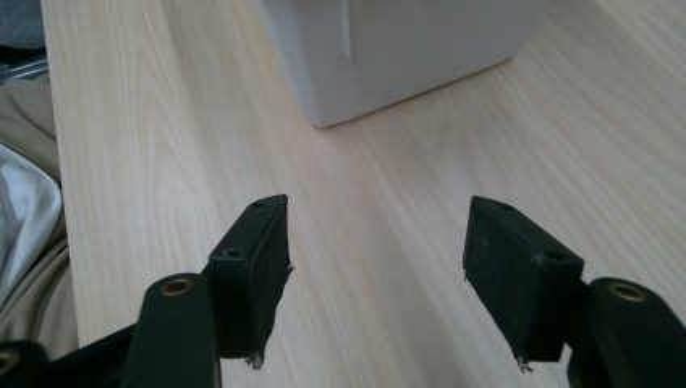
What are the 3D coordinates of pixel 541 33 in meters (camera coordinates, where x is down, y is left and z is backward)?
(-0.118, -0.145, -0.255)

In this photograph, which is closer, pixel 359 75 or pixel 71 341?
pixel 359 75

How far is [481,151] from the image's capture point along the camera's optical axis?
0.223 meters

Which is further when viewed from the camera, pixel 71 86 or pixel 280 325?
pixel 71 86

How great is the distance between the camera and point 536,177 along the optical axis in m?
0.215

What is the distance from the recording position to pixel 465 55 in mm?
215

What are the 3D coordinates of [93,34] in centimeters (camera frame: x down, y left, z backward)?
(-12.9, 20.1, -28.1)

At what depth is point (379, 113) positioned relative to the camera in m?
0.237

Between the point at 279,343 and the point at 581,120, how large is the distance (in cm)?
23.3

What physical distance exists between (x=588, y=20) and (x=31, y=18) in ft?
5.344

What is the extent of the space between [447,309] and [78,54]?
1.074 ft

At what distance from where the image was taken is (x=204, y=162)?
9.14 inches

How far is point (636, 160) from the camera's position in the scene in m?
0.215

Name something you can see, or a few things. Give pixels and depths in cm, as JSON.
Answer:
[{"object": "box wall", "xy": [405, 49], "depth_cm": 18.9}]

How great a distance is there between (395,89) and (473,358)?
159mm

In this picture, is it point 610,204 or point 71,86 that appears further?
point 71,86

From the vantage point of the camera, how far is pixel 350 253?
20.4 centimetres

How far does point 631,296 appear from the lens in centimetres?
6.5
